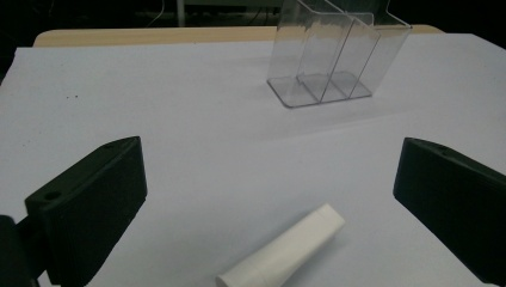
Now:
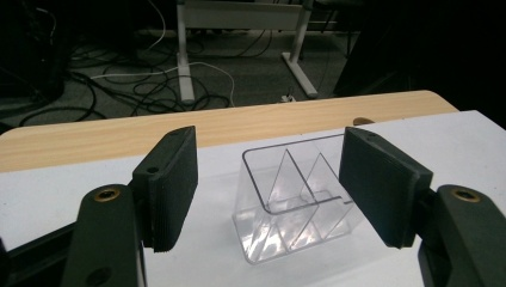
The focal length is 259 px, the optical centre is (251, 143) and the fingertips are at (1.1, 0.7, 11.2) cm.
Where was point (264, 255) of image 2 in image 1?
[300, 102]
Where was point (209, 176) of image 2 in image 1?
[238, 59]
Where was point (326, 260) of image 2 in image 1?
[353, 110]
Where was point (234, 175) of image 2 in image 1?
[263, 59]
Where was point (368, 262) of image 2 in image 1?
[389, 114]
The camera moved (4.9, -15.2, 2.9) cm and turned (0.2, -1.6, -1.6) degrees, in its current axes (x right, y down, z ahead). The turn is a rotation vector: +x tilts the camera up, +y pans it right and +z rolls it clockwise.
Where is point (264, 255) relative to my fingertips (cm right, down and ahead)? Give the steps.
In image 1: (300, 102)
Lens distortion: small
With the camera's turn undone = (300, 102) rotated by (-0.2, 1.6, 1.6) degrees = (309, 104)
Shift in y = 104 − 255 = -151 px
Pixels from centre = 104 − 143 = -39 px
Depth = (focal length × move down − pixels from centre × move ahead) ÷ shift = (259 × (-15.2) − (-39) × 2.9) ÷ (-151) = (-3936.8 − (-113.1)) ÷ (-151) = -3823.7 ÷ (-151) = 25.3 cm
Right of the camera = (x − centre x) × depth ÷ focal length = (264 − 251) × 25.3 ÷ 259 = 1.3 cm
Down from the camera = (y − centre y) × depth ÷ focal length = (255 − 143) × 25.3 ÷ 259 = 10.9 cm
Offset = (right, down, depth) − fingertips = (1.3, 10.9, 25.3) − (1.1, 0.7, 11.2) = (0.2, 10.2, 14.1) cm
Would closing now pinch that exact spot? no
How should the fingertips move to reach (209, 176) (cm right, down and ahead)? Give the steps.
In image 1: (238, 59)
Lens distortion: small
With the camera's turn undone = (238, 59) rotated by (-0.2, 1.6, 1.6) degrees = (248, 60)
Shift in y = 60 − 176 = -116 px
Pixels from centre = 60 − 143 = -83 px
Depth = (focal length × move down − pixels from centre × move ahead) ÷ shift = (259 × (-15.2) − (-83) × 2.9) ÷ (-116) = (-3936.8 − (-240.7)) ÷ (-116) = -3696.1 ÷ (-116) = 31.9 cm
Right of the camera = (x − centre x) × depth ÷ focal length = (209 − 251) × 31.9 ÷ 259 = -5.2 cm
Down from the camera = (y − centre y) × depth ÷ focal length = (176 − 143) × 31.9 ÷ 259 = 4.1 cm
Offset = (right, down, depth) − fingertips = (-5.2, 4.1, 31.9) − (1.1, 0.7, 11.2) = (-6.3, 3.4, 20.7) cm
Would closing now pinch that exact spot? no
